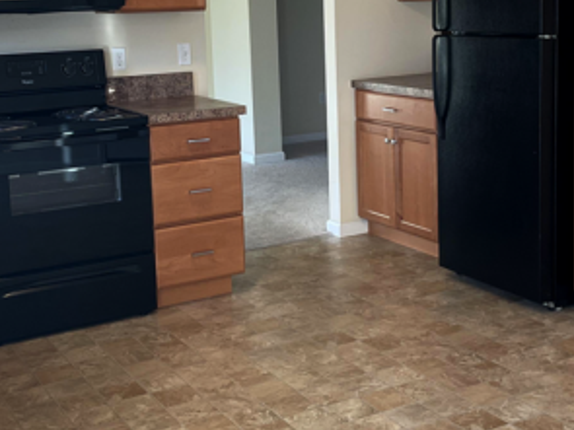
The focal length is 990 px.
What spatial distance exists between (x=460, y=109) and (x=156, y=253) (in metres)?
1.45

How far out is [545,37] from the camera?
12.5ft

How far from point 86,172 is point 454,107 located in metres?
1.61

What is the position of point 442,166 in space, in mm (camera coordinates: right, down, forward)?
(709, -222, 4503)

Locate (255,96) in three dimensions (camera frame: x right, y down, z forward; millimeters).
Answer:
(-244, -933, 7756)

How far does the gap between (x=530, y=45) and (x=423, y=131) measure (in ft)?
3.37

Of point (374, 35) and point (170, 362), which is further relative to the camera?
point (374, 35)

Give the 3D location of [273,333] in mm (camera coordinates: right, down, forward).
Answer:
(-53, 468, 3996)

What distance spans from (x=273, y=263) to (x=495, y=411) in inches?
78.3

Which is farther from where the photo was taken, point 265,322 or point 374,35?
point 374,35

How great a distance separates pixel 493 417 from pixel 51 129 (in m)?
1.98

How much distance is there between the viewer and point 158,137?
13.7 feet

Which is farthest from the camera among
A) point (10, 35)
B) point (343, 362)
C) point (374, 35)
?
point (374, 35)

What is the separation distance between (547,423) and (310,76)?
563cm

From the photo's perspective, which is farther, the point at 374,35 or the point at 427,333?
the point at 374,35

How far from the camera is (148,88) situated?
4.70m

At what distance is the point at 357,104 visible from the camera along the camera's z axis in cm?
528

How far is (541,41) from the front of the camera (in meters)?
3.82

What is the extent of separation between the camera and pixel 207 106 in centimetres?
440

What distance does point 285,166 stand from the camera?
25.2ft

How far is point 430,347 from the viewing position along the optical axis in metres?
3.77

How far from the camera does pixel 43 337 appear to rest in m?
4.03

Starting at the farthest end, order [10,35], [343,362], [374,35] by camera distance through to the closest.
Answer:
1. [374,35]
2. [10,35]
3. [343,362]
